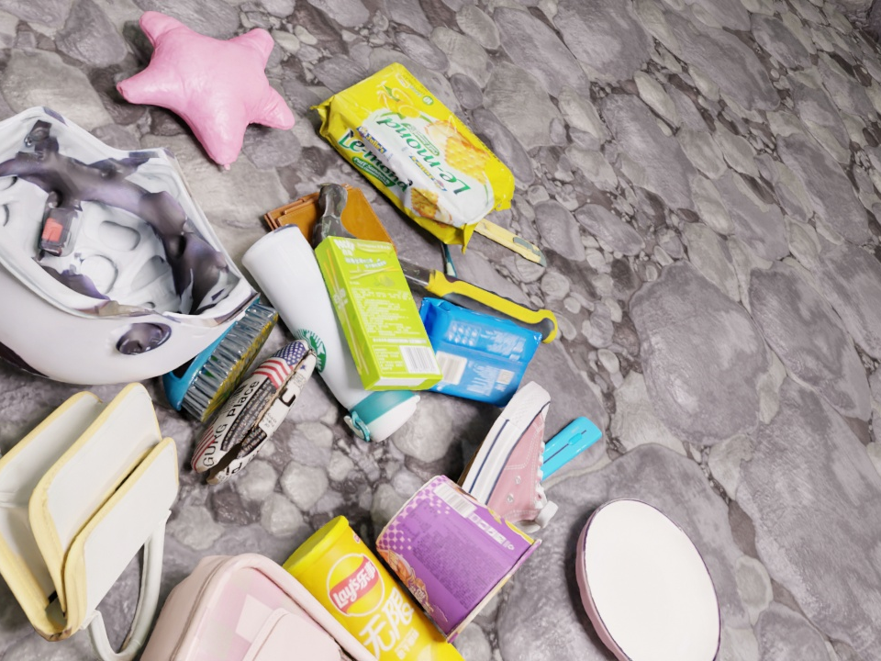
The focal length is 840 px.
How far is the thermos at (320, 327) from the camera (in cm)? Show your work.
Opposite edges: (260, 237), (397, 430)
Actual size across the line of sight: about 23.1 cm
Size in the image = sqrt((397 - 260)^2 + (430 - 237)^2) = 237 px
Depth = focal length * actual size / size in the image = 840 * 23.1 / 237 = 81.9 cm
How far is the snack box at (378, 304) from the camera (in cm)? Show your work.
Opposite edges: (347, 237), (405, 389)
Actual size across the line of sight: about 15.6 cm
Size in the image = sqrt((405 - 347)^2 + (389 - 237)^2) = 163 px
Depth = focal length * actual size / size in the image = 840 * 15.6 / 163 = 80.4 cm
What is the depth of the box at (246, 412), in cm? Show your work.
Opposite edges: (307, 343), (201, 473)
Actual size across the line of sight: about 14.8 cm
Size in the image = sqrt((307 - 201)^2 + (473 - 343)^2) = 168 px
Depth = focal length * actual size / size in the image = 840 * 14.8 / 168 = 74.0 cm
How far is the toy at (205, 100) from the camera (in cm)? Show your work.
Opposite edges: (118, 92), (278, 93)
Actual size across the line of sight: about 17.0 cm
Size in the image = sqrt((278 - 118)^2 + (93 - 92)^2) = 160 px
Depth = focal length * actual size / size in the image = 840 * 17.0 / 160 = 89.2 cm
